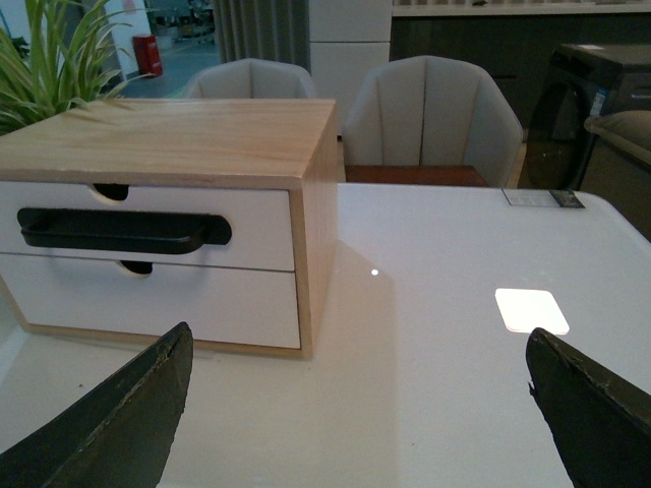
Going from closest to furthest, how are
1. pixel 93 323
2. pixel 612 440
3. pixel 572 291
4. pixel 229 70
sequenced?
pixel 612 440
pixel 93 323
pixel 572 291
pixel 229 70

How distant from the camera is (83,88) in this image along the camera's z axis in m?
0.609

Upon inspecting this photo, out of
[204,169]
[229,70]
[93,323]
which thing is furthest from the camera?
[229,70]

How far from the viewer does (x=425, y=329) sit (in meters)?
0.489

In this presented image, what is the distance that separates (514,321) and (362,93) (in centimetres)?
86.3

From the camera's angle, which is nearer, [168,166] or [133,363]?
[133,363]

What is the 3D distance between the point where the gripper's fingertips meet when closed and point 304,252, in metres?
0.257

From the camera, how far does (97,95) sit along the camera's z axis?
626 millimetres

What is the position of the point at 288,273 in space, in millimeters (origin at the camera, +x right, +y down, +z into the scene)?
(-34, 23, 370)

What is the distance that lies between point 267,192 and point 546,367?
0.878ft

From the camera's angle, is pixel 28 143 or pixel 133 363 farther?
pixel 28 143

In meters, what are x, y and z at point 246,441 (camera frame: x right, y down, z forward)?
(-0.072, 0.176, 0.368)

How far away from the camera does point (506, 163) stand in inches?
43.20

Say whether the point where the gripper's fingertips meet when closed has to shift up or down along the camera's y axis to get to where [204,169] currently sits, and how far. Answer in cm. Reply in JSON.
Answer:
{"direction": "up", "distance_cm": 8.8}

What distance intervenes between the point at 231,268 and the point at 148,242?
0.077 metres

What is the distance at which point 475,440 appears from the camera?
1.204 ft

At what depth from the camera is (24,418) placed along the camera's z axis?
15.24 inches

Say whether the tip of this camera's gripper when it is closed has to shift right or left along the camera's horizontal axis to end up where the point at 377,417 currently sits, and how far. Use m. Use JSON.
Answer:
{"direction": "right", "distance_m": 0.042}

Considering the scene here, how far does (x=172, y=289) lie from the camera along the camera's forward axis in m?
0.398

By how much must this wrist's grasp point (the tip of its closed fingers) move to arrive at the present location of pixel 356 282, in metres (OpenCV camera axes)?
(0.035, 0.025, 0.471)

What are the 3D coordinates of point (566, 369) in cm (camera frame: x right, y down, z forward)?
(5.0, 2.5, 8.3)

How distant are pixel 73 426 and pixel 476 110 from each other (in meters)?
1.256

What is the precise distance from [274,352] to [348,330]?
0.317 ft

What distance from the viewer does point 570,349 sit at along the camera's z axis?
0.287ft

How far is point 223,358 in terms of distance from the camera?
17.45 inches

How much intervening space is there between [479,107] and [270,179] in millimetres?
1012

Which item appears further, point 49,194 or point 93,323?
point 93,323
